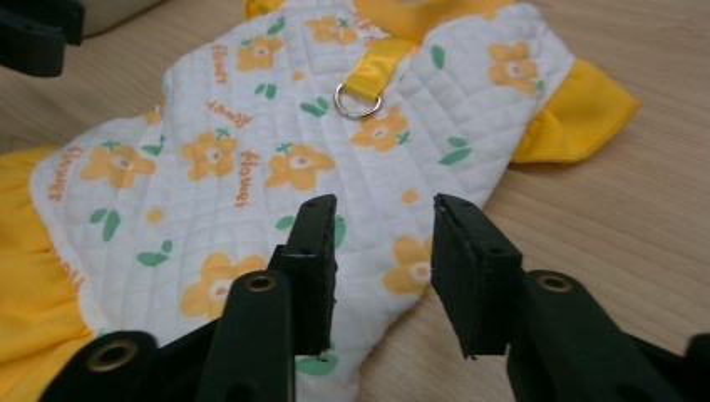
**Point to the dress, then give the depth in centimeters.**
<277, 126>, 17.7 cm

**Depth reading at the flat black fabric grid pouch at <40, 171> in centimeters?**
not found

